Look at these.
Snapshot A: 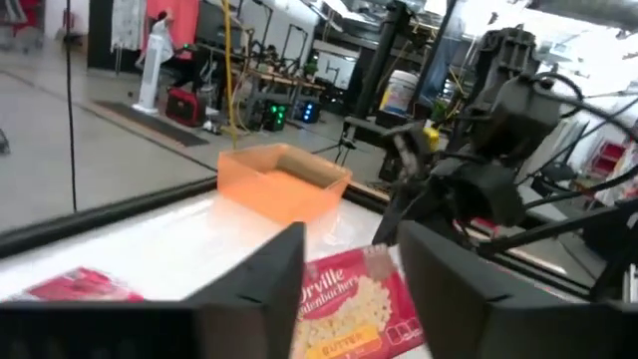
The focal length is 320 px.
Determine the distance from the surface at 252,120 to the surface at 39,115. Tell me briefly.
About 2.66 meters, straight-line.
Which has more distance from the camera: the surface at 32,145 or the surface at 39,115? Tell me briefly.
The surface at 39,115 lies farther out.
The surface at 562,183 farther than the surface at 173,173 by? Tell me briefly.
Roughly 2.03 meters.
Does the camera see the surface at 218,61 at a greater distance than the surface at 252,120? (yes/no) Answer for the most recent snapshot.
no
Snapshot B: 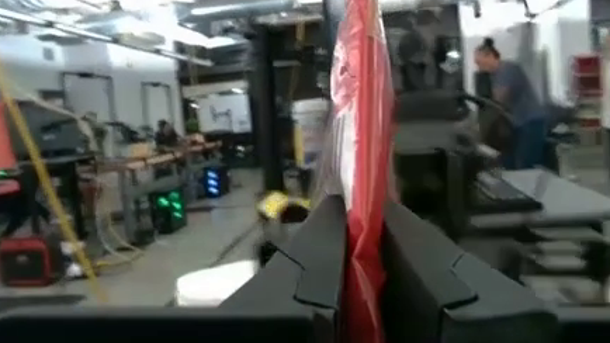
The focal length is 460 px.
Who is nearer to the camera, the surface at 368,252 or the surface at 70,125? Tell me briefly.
The surface at 368,252 is closest.
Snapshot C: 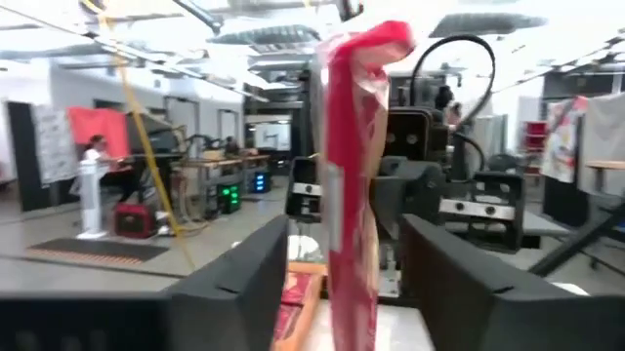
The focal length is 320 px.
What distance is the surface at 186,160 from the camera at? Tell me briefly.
Around 4.47 meters.
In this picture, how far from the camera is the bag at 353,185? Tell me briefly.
Estimated at 0.10 meters.
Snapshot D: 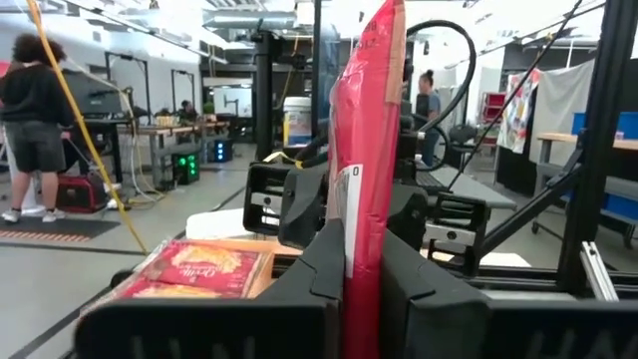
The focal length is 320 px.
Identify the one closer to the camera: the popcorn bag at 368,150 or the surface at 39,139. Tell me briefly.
That would be the popcorn bag at 368,150.
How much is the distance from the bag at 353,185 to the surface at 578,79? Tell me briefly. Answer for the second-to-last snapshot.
My estimate is 6.48 meters.
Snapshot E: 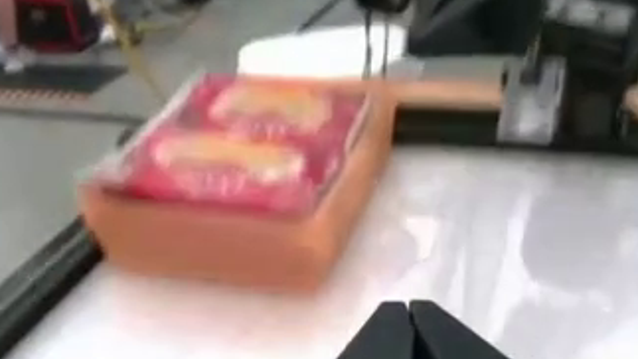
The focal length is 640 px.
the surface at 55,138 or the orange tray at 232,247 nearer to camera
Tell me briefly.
Going with the orange tray at 232,247.
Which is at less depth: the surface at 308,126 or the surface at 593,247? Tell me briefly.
The surface at 593,247 is nearer the lens.
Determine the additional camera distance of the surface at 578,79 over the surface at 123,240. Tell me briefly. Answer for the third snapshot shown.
Just about 1.25 meters.
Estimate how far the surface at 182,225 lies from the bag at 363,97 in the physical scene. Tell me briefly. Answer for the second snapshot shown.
That's roughly 5.23 meters.
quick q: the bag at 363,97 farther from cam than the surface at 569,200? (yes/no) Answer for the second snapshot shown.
no
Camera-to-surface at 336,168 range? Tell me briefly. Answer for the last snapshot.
Approximately 0.46 meters.
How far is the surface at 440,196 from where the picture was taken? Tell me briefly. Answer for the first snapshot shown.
I'd estimate 0.35 meters.
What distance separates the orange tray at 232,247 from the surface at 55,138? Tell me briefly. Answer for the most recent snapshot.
That's roughly 2.69 meters.
